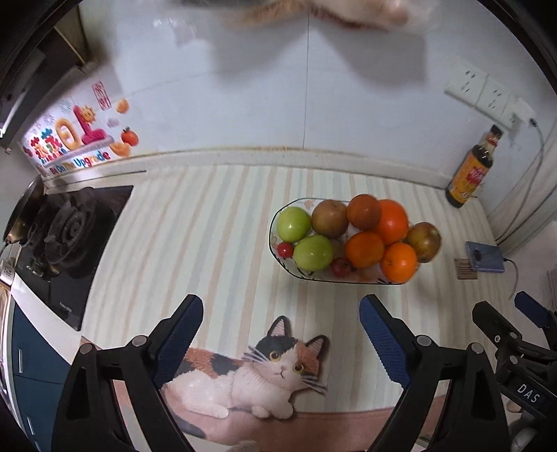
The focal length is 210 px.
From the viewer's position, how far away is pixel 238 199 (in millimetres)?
422

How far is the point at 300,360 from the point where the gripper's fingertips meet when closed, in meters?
0.20

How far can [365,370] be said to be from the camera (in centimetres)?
25.5

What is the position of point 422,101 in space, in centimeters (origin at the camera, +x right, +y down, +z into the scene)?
(26.7, -25.5, 27.2)

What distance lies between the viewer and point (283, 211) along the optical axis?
1.102 feet

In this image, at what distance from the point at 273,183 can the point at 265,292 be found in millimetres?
232

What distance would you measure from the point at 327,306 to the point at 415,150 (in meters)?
0.38

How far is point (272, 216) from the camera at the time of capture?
39.8 centimetres

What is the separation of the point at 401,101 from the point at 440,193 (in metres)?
0.27

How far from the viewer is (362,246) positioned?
0.958ft

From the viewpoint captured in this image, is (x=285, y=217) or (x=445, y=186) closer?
(x=285, y=217)

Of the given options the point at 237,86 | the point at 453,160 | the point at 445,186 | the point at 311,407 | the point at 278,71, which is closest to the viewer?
the point at 311,407

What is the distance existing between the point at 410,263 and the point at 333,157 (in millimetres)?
273

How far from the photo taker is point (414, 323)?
0.28 m

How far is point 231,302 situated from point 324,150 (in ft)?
1.16

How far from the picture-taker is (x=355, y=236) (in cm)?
30.3

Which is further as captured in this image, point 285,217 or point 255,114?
point 255,114

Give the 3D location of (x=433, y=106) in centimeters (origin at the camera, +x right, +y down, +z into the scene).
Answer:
(29.5, -25.1, 27.1)

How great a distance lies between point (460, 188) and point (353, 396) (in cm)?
49.0

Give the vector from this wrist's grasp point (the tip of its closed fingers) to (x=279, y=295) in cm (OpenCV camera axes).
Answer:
(0.0, 5.6, 19.2)

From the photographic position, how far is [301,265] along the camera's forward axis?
30.7 cm

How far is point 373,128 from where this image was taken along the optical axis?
14.08 inches

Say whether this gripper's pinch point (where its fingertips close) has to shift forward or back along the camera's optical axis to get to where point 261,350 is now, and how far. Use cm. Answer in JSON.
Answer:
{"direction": "forward", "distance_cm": 14.8}

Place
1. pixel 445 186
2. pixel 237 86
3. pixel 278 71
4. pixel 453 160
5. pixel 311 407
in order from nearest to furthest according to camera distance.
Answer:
pixel 311 407
pixel 278 71
pixel 237 86
pixel 453 160
pixel 445 186

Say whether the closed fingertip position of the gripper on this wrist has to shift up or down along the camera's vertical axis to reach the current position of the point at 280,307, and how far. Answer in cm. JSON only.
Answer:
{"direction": "down", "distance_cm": 7.3}

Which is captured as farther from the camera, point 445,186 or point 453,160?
point 445,186

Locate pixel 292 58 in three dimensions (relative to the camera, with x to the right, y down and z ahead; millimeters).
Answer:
(21, -292, 258)
